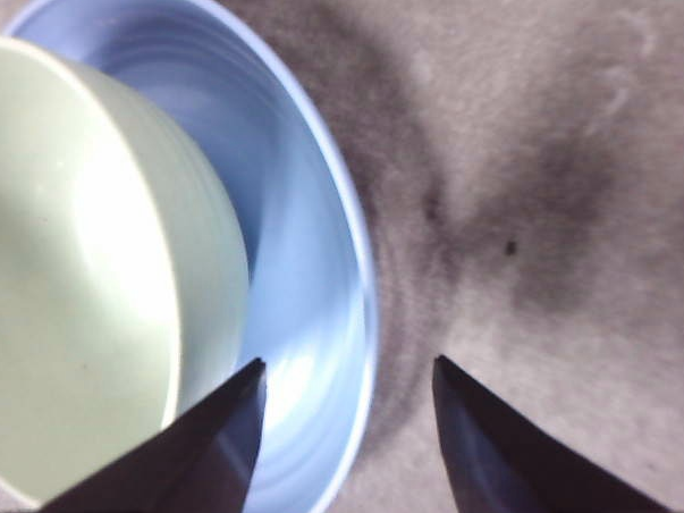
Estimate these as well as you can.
range to pixel [301, 8]	153 mm.
the bowl at pixel [78, 266] depth	197 mm.
more distant of pixel [47, 393] / pixel [649, 84]	Pixel [47, 393].
